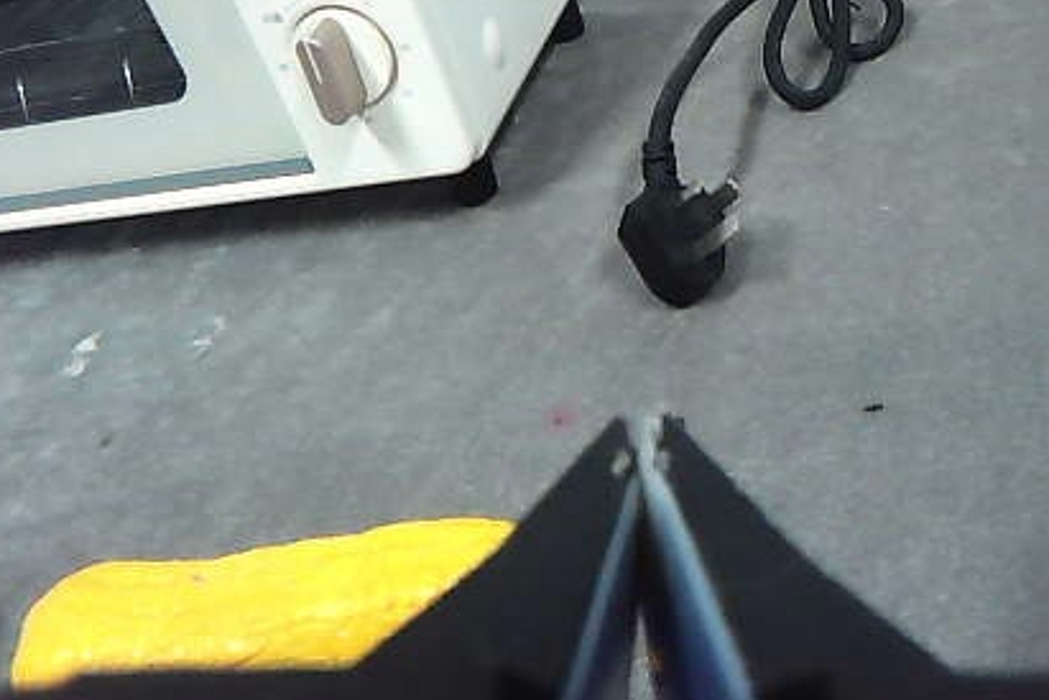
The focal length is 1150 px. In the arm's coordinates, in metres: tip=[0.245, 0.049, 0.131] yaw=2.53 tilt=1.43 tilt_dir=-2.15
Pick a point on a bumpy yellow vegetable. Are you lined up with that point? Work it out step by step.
Bumpy yellow vegetable: pixel (320, 599)
Where the gripper would land if lowered straight down: below the picture
Error right in the picture ≈ -0.089 m
Error up in the picture ≈ 0.072 m
Picture right, in the arm's axes = (cos(yaw), sin(yaw)) = (cos(2.53), sin(2.53)) = (-0.819, 0.574)
Picture up, in the arm's axes = (-sin(yaw), cos(yaw)) = (-0.574, -0.819)
Move = error right * picture right + error up * picture up = -0.089 * (-0.819, 0.574) + 0.072 * (-0.574, -0.819) = (0.032, -0.110) m
Target = tip + move = (0.245, 0.049) + (0.032, -0.110) = (0.277, -0.061) m
Distance to move = sqrt(0.032^2 + (-0.110)^2) = 0.115 m
Lined up (within 0.02 m)? 0.115 >= 0.02, so no
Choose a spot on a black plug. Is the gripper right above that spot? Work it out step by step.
Black plug: pixel (677, 228)
Where the gripper would land if lowered straight down: below the picture
Error right in the picture ≈ -0.006 m
Error up in the picture ≈ 0.198 m
Picture right, in the arm's axes = (cos(yaw), sin(yaw)) = (cos(2.53), sin(2.53)) = (-0.819, 0.574)
Picture up, in the arm's axes = (-sin(yaw), cos(yaw)) = (-0.574, -0.819)
Move = error right * picture right + error up * picture up = -0.006 * (-0.819, 0.574) + 0.198 * (-0.574, -0.819) = (-0.109, -0.166) m
Target = tip + move = (0.245, 0.049) + (-0.109, -0.166) = (0.136, -0.117) m
Distance to move = sqrt((-0.109)^2 + (-0.166)^2) = 0.199 m
Lined up (within 0.02 m)? 0.199 >= 0.02, so no
